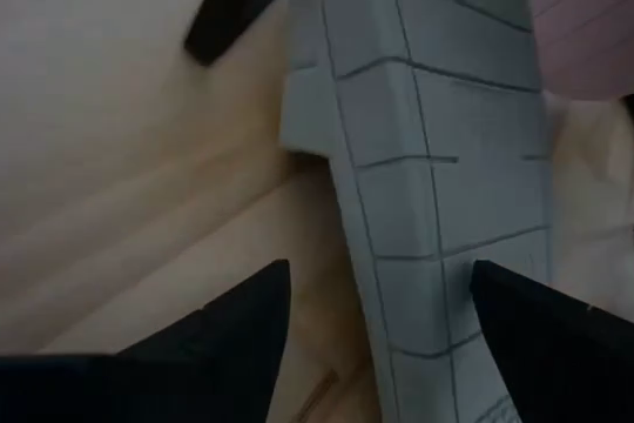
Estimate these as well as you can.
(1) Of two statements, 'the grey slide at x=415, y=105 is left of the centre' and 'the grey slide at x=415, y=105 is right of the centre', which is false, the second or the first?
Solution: the first
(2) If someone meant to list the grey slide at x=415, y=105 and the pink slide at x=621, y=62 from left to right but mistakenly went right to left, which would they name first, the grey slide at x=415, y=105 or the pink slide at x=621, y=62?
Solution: the pink slide
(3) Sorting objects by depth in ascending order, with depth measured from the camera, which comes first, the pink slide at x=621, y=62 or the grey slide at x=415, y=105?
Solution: the grey slide
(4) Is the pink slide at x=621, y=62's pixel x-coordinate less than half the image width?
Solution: no
